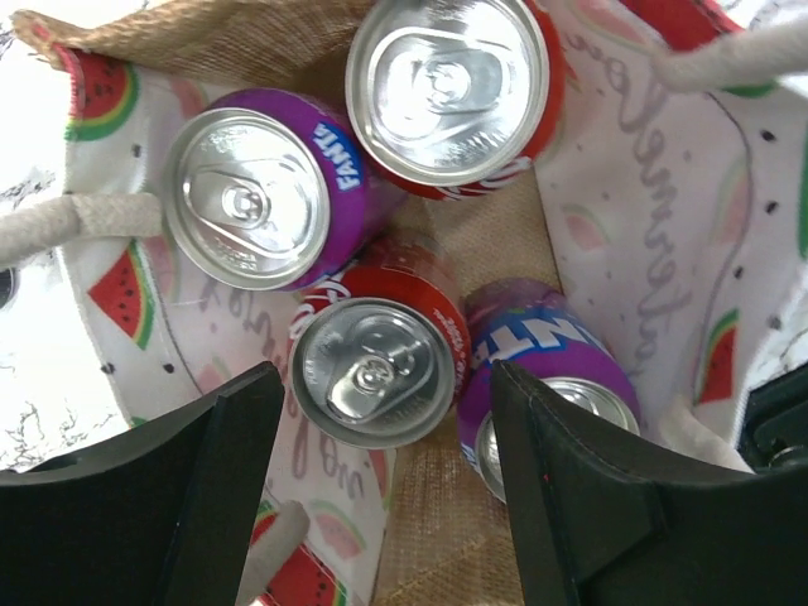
the purple can near (275, 195) left/right of gripper:
left
end effector tip to the red-tab can near (380, 344) distance:
12 millimeters
the purple can near (275, 195) along-axis offset from the gripper tips:
37 millimeters
